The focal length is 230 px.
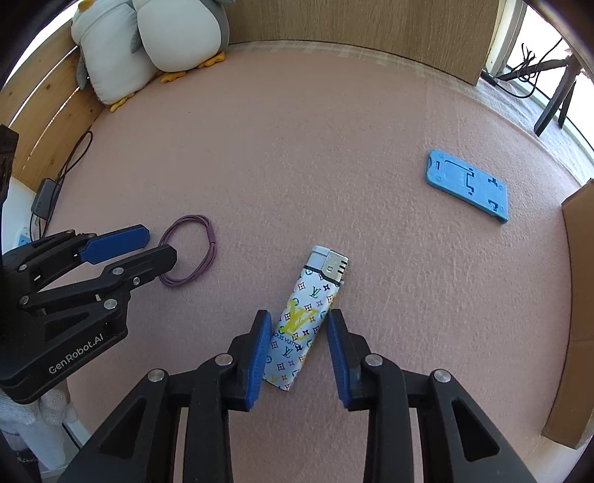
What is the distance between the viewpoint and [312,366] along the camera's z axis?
121 millimetres

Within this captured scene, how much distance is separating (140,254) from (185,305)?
0.151ft

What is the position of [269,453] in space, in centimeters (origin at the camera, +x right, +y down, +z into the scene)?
(-1.8, 12.6, 10.7)

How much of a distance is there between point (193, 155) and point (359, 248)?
0.16 m

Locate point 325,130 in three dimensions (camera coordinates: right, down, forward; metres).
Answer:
(0.022, -0.101, 0.161)

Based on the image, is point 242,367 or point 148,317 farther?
point 148,317

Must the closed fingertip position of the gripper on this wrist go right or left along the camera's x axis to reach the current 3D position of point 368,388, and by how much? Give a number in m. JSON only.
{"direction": "right", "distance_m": 0.023}

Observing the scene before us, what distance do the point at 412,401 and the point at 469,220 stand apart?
13.1 centimetres

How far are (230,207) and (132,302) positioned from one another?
11.0 cm

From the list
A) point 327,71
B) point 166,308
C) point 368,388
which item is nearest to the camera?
point 368,388

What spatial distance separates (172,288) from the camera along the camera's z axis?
0.14m

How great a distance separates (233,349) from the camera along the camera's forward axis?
3.37 inches

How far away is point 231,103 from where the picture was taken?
0.18 metres

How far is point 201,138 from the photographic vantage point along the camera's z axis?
0.18 meters

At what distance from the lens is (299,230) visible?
0.14 meters

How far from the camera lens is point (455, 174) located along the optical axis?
134mm

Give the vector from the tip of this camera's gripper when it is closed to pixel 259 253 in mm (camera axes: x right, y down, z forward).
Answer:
(-25, -39, 12)

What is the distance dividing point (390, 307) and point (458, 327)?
5.1 centimetres

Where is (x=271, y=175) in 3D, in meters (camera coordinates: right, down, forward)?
(-0.019, -0.058, 0.155)

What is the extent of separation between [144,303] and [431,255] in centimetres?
20.4

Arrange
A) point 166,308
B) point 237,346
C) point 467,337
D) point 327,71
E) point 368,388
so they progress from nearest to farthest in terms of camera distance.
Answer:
point 368,388 < point 237,346 < point 467,337 < point 166,308 < point 327,71

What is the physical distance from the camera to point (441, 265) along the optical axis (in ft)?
0.41

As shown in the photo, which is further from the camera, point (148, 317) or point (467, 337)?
point (148, 317)

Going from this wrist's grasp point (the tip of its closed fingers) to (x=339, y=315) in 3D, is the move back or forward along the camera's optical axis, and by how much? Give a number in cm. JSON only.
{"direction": "back", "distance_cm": 1.9}

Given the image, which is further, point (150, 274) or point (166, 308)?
point (166, 308)

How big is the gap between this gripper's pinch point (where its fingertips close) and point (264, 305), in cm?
2.3

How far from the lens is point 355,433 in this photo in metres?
0.11
